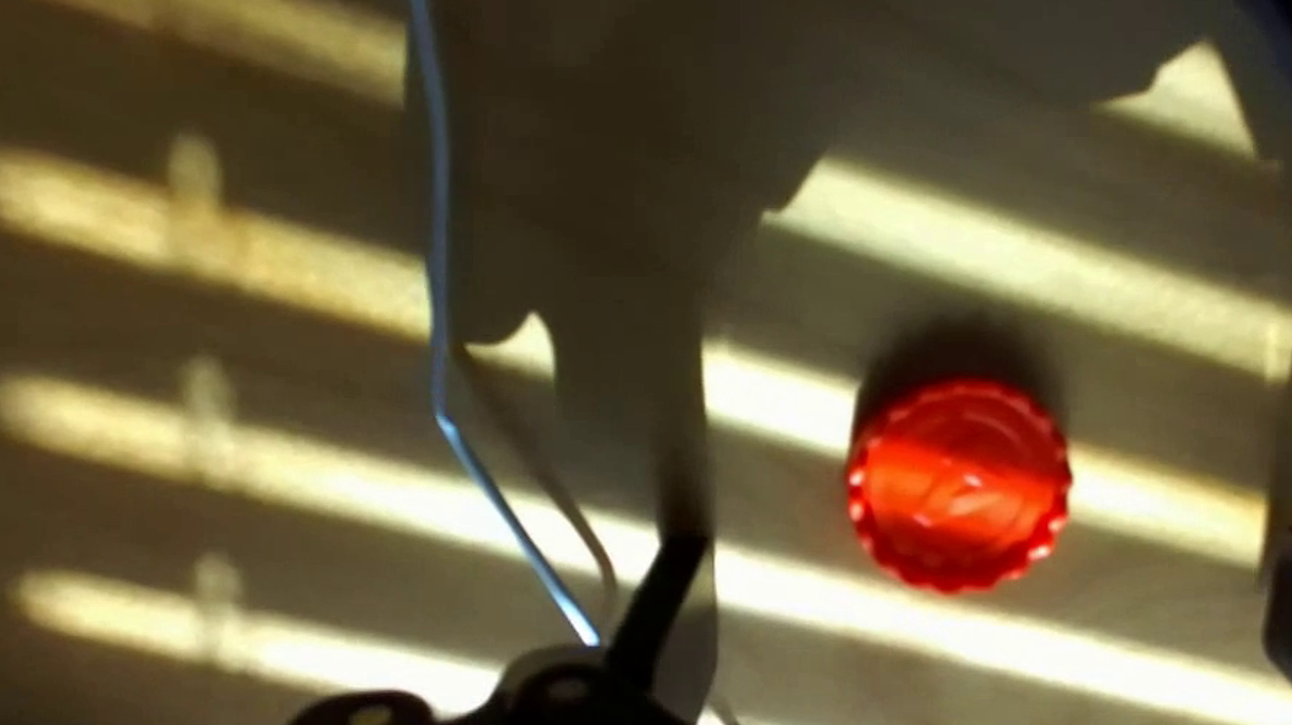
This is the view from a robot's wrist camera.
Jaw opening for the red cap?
about 30 millimetres
